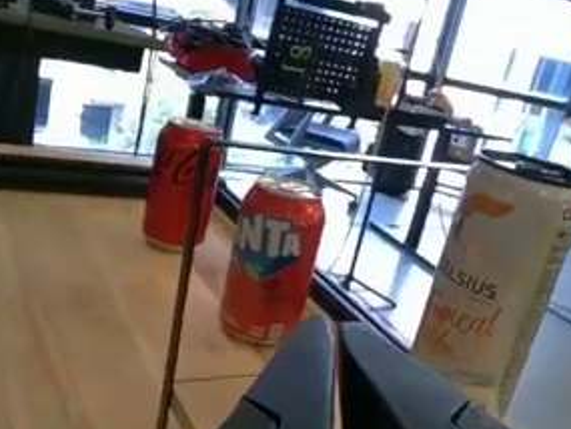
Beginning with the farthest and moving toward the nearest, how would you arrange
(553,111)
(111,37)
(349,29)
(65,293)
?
1. (553,111)
2. (349,29)
3. (111,37)
4. (65,293)

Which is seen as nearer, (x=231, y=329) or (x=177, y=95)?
(x=231, y=329)

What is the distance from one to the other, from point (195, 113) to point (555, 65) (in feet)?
10.980

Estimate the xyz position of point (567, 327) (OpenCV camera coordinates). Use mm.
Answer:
(1356, 544, 3092)

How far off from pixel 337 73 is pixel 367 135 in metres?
1.076

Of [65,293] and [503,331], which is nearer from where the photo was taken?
[503,331]

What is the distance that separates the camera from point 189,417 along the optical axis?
328 mm

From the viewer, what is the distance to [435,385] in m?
0.079

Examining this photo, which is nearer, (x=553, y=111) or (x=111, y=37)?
(x=111, y=37)

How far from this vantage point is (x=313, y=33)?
8.278ft

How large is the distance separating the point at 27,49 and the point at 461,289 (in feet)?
3.220

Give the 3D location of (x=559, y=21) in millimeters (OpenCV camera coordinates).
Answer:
(2067, -1453, 4917)

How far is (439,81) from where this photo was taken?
4681mm

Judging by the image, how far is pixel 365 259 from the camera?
11.343 ft

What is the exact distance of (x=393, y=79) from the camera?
2.907 metres

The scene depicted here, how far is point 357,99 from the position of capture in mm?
2759

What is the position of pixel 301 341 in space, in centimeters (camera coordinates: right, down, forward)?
(0.2, 1.8, 9.3)

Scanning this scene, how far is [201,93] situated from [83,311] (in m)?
2.266

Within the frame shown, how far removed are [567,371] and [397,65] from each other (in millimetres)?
1482

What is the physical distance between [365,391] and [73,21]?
3.896ft

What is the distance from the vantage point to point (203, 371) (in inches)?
17.83

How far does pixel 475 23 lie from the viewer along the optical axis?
4.679 m

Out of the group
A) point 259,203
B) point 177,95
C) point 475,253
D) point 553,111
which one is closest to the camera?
point 475,253
